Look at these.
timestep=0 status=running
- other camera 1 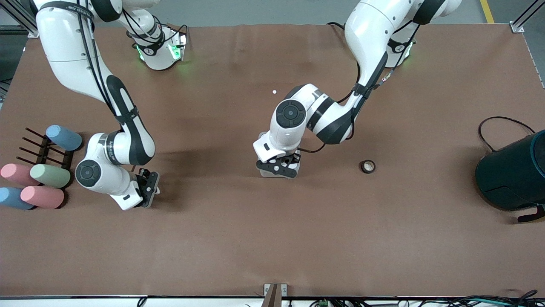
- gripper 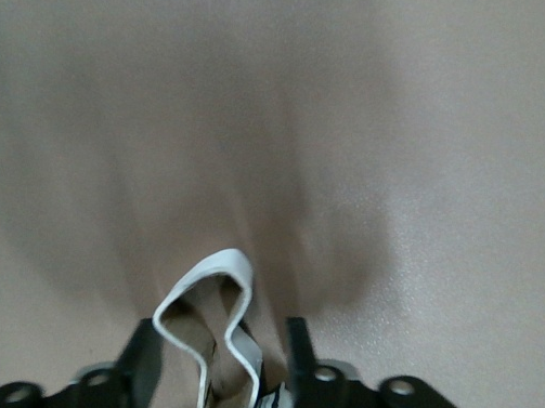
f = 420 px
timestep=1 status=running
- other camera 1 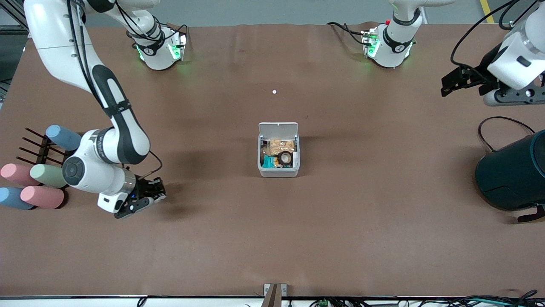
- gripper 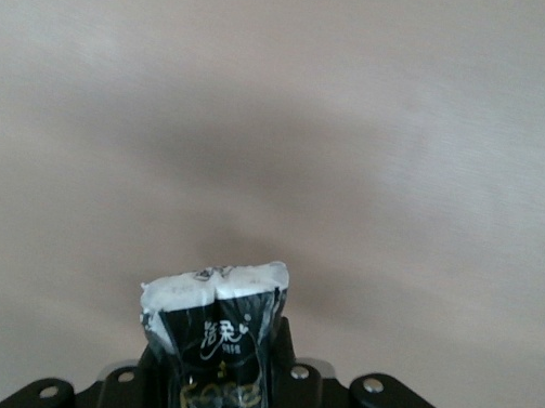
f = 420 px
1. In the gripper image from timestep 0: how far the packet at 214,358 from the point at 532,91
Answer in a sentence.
From the packet at 214,358 to the point at 532,91 it is 14.5 cm.
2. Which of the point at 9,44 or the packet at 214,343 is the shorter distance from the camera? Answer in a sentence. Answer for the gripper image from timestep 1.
Of the packet at 214,343 and the point at 9,44, the one nearer the lens is the packet at 214,343.
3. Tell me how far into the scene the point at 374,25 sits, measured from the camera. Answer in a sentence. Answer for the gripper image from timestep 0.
The distance between the lens and the point at 374,25 is 13.9 cm.
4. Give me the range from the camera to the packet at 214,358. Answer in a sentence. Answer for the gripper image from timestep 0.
From where the picture was taken, the packet at 214,358 is about 15.9 cm away.
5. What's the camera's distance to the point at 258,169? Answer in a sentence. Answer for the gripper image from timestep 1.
The range from the camera to the point at 258,169 is 20.7 cm.
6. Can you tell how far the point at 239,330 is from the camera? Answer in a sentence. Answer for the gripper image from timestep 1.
From the lens, the point at 239,330 is about 13.0 cm away.
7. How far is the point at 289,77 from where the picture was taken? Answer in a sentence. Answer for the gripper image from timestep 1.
The depth at the point at 289,77 is 19.8 cm.
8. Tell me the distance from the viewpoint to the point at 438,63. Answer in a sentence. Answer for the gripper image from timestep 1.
The camera sees the point at 438,63 at a depth of 18.7 cm.
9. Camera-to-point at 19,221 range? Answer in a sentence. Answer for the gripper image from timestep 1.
The point at 19,221 appears at a camera distance of 23.3 cm.
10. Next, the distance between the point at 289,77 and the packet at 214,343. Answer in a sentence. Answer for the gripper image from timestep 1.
A straight line from the point at 289,77 to the packet at 214,343 would be 12.7 cm long.
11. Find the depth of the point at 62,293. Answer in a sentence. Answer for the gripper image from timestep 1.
From where the picture was taken, the point at 62,293 is about 23.4 cm away.
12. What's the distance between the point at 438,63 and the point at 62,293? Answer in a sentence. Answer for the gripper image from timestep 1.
The segment joining the point at 438,63 and the point at 62,293 has a length of 22.9 cm.
